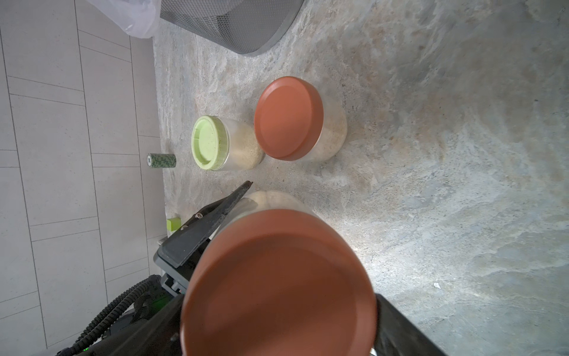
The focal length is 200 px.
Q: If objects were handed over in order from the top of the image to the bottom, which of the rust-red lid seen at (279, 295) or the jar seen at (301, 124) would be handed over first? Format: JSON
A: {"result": "the jar"}
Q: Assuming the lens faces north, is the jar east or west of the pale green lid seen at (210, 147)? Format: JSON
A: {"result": "east"}
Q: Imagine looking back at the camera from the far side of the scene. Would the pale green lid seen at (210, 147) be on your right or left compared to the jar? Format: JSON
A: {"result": "right"}
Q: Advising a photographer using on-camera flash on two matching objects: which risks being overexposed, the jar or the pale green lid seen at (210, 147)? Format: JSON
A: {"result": "the jar"}
